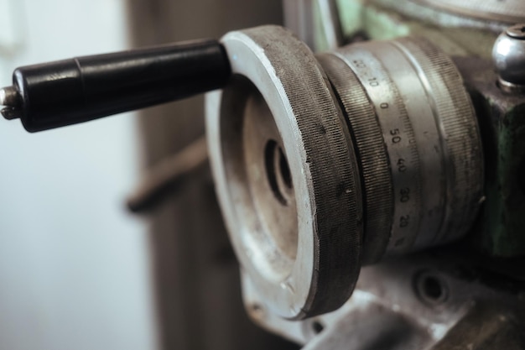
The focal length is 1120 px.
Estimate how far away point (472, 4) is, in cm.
46.8
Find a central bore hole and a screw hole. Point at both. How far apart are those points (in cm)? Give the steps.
Central bore hole: at (278, 171), depth ≈ 46.0 cm
Screw hole: at (431, 289), depth ≈ 46.6 cm
Offset in the image plane ≈ 8.0 cm
Depth offset = 46.6 − 46.0 = 0.6 cm
Total distance = √(offset in the image plane² + depth offset²) = √(8.0² + 0.6²) = 8.0 cm
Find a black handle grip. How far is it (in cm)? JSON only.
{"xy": [115, 82], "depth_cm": 41.6}
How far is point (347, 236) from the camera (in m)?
0.395
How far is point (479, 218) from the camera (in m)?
0.438
